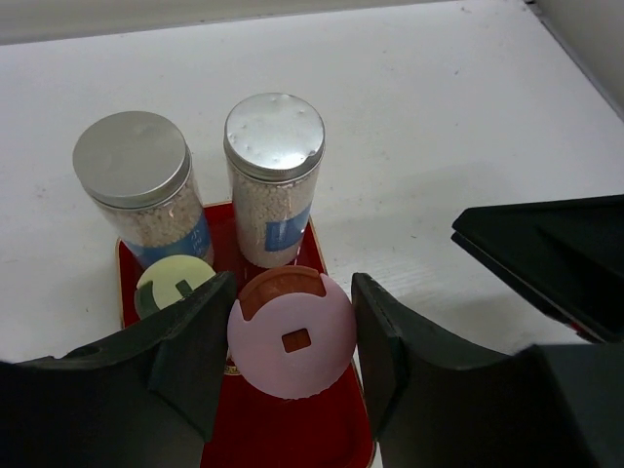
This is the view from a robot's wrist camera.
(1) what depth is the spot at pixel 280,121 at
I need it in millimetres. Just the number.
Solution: 218
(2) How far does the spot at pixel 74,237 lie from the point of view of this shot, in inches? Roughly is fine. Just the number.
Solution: 13
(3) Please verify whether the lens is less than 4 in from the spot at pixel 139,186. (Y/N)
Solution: N.
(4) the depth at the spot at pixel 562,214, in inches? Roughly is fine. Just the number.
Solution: 7
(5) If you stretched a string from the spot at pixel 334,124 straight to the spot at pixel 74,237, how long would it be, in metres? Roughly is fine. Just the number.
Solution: 0.28
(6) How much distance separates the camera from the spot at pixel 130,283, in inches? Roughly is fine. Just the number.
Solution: 12
